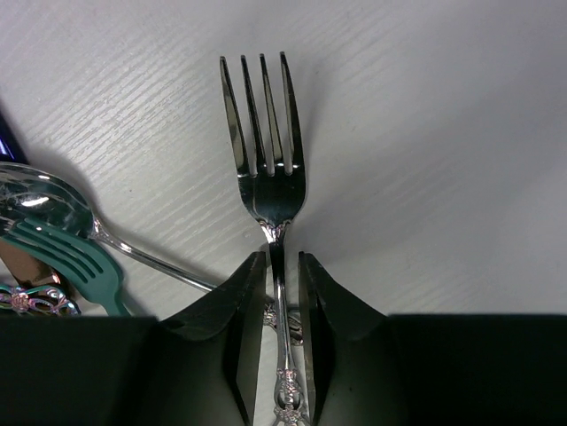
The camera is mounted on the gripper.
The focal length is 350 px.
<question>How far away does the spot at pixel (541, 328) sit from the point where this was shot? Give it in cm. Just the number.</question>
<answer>3.3</answer>
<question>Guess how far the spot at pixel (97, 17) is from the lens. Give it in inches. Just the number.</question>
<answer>4.7</answer>
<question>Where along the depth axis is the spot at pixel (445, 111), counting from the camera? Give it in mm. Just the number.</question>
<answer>126</answer>
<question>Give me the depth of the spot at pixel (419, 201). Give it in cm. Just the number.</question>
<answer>13.7</answer>
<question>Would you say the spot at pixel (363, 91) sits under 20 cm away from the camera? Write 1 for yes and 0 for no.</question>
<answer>1</answer>
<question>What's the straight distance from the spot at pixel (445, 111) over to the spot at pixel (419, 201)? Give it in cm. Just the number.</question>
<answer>3.5</answer>
